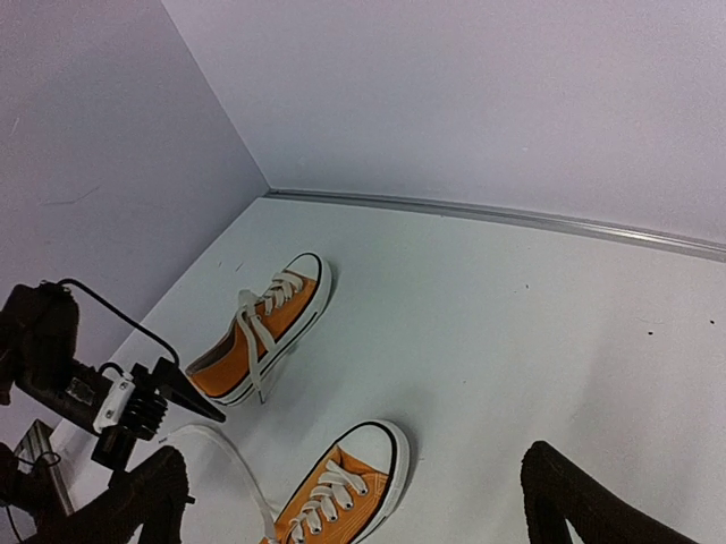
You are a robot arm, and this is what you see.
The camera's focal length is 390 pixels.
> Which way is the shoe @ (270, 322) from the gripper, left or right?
Left
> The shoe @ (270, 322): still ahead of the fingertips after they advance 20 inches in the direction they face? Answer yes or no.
No
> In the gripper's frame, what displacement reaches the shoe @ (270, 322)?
4.3 inches left; 7.5 inches down; 13.9 inches forward
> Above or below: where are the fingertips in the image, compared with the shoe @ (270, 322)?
Below
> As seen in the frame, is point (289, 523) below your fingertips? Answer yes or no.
Yes
